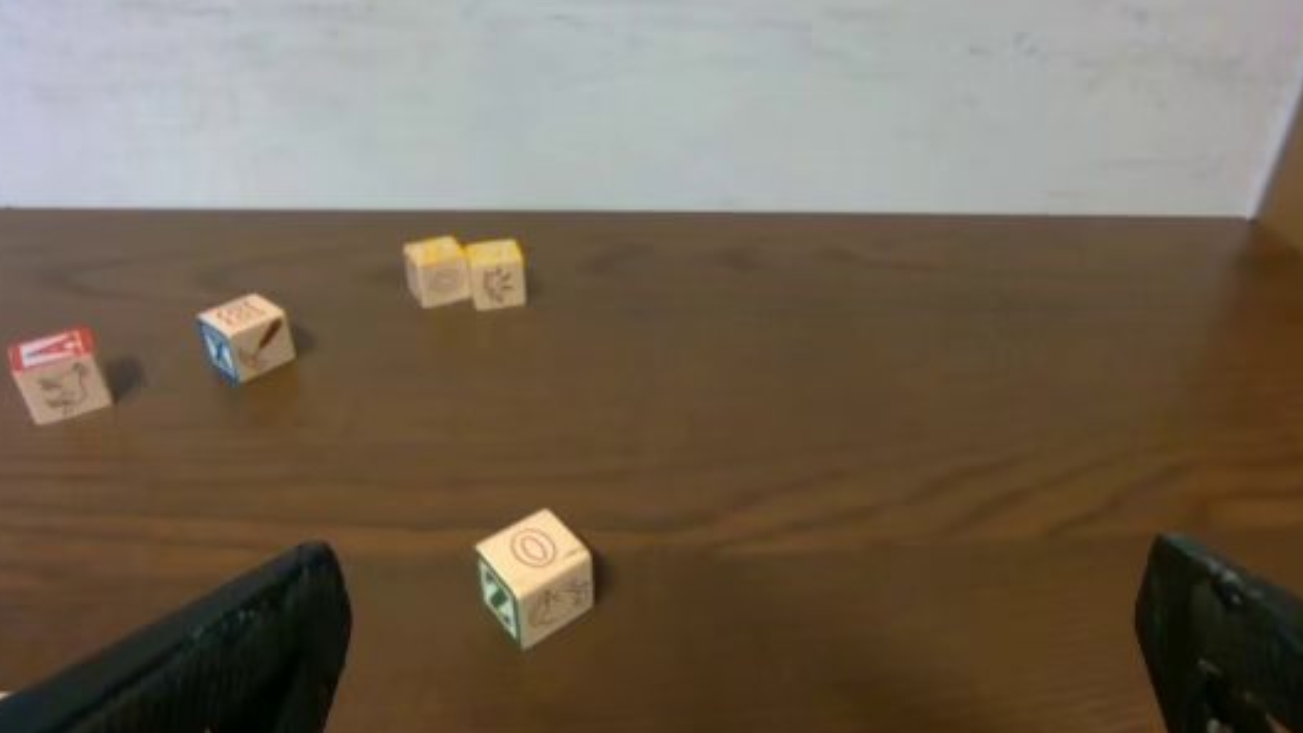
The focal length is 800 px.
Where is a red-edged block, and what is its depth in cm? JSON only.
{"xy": [55, 368], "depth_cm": 35.9}
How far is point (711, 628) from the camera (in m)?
0.294
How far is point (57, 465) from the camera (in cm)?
34.2
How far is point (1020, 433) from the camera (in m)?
0.405
